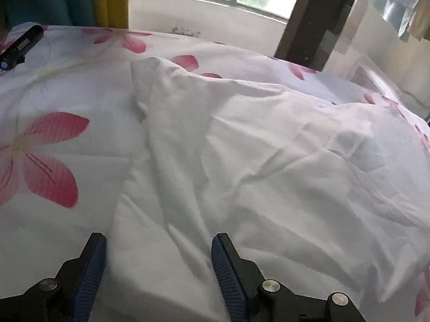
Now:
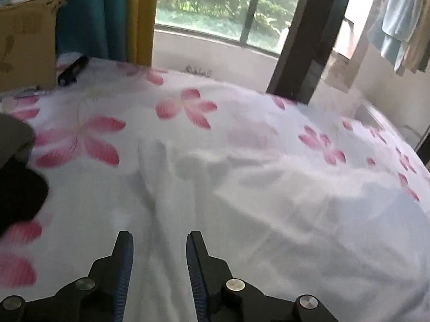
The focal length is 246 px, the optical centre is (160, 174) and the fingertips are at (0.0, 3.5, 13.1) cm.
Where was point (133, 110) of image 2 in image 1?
[101, 96]
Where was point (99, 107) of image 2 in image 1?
[51, 97]
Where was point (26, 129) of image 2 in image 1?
out of view
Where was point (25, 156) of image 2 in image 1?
out of view
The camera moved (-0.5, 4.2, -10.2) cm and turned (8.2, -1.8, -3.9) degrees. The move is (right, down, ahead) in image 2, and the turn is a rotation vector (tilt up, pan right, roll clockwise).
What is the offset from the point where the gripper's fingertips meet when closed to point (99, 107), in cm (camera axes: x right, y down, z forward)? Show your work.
In image 1: (51, 97)
Lens distortion: too large to triangulate
Estimated depth ~ 29.7 cm
Right of the camera ~ -7.7 cm
Down from the camera ~ -8.6 cm
From the fingertips = (right, down, depth) - fingertips = (-7.7, -8.6, 29.7) - (0.0, 3.5, 13.1) = (-7.7, -12.1, 16.6) cm
Between the fingers? no
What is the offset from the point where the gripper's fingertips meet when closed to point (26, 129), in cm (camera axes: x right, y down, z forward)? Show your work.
In image 1: out of view, so can't triangulate
Estimated depth ~ 20.5 cm
Right of the camera ~ -12.6 cm
Down from the camera ~ -4.3 cm
From the fingertips = (right, down, depth) - fingertips = (-12.6, -4.3, 20.5) - (0.0, 3.5, 13.1) = (-12.6, -7.8, 7.4) cm
Between the fingers? no
